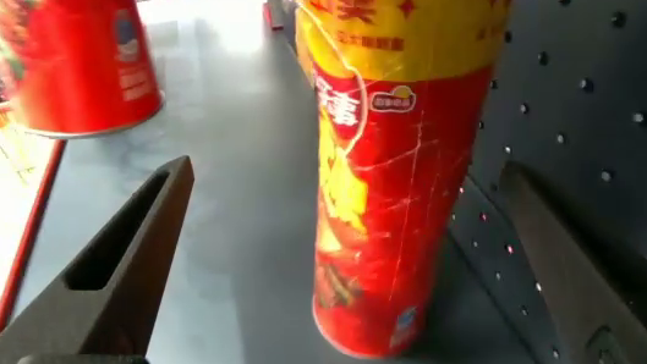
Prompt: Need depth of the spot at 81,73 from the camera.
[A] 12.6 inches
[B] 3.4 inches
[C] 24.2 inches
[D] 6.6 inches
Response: [D]

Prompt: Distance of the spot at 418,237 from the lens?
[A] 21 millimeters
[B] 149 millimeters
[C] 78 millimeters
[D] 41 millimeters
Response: [B]

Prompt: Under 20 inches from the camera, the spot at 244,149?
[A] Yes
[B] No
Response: [A]

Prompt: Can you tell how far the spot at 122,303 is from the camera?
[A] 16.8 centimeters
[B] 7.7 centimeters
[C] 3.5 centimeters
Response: [B]

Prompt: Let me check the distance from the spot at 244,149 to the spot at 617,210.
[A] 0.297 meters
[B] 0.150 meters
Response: [A]

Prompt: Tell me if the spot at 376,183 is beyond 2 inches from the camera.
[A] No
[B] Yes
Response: [B]

